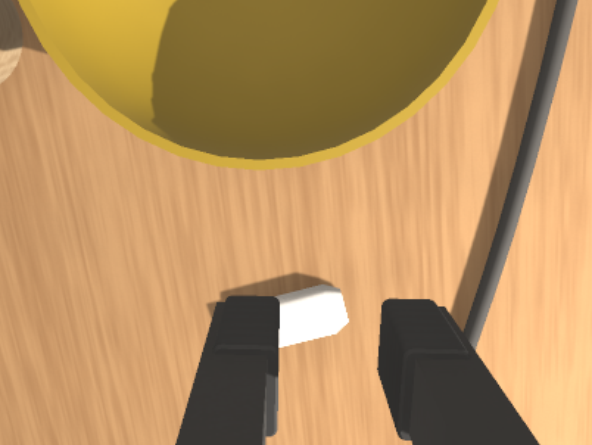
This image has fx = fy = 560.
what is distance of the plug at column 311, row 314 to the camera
Roughly 217 millimetres

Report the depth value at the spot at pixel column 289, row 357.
Roughly 232 millimetres

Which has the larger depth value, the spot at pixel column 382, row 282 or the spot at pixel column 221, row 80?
The spot at pixel column 382, row 282

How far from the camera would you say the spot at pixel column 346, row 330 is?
Roughly 230 millimetres

